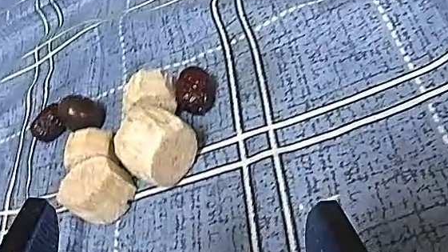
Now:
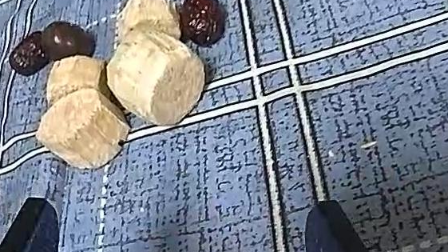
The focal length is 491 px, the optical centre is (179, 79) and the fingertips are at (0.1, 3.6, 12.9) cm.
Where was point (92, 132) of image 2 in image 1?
[104, 194]
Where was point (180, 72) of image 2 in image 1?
[175, 142]
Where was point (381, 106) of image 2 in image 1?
[344, 163]
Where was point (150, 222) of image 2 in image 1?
out of view
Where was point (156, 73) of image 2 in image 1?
[154, 144]
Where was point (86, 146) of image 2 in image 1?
[100, 206]
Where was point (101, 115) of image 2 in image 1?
[111, 180]
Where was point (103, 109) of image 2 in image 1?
[112, 174]
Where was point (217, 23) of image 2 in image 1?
[208, 95]
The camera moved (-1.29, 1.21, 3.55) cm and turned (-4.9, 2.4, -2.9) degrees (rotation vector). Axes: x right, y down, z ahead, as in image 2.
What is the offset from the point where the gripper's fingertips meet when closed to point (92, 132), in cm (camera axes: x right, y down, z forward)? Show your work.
In image 1: (104, 194)
Lens distortion: too large to triangulate
Depth by eye ≈ 19.6 cm
Right of the camera = (x − centre x) × depth / focal length = (92 − 179) × 19.6 / 491 = -3.5 cm
Down from the camera = (y − centre y) × depth / focal length = (132 − 79) × 19.6 / 491 = 2.1 cm
Offset = (right, down, depth) − fingertips = (-3.5, 2.1, 19.6) − (0.1, 3.6, 12.9) = (-3.6, -1.5, 6.7) cm
Between the fingers? no
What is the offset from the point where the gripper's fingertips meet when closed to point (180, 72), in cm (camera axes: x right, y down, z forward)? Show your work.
In image 1: (175, 142)
Lens distortion: small
Corrected for the turn = (175, 142) rotated by (4.9, -2.4, 2.9) degrees = (152, 99)
Shift in x = 152 − 180 = -28 px
Pixels from centre = 152 − 179 = -27 px
Depth = (focal length × move right − pixels from centre × move ahead) / shift = (491 × (-1.29) − (-27) × 3.55) / (-28) = (-633.39 − (-95.85)) / (-28) = -537.54 / (-28) = 19.2 cm
Right of the camera = (x − centre x) × depth / focal length = (180 − 179) × 19.2 / 491 = 0.0 cm
Down from the camera = (y − centre y) × depth / focal length = (72 − 79) × 19.2 / 491 = -0.3 cm
Offset = (right, down, depth) − fingertips = (0.0, -0.3, 19.2) − (0.1, 3.6, 12.9) = (-0.1, -3.9, 6.3) cm
Between the fingers? no
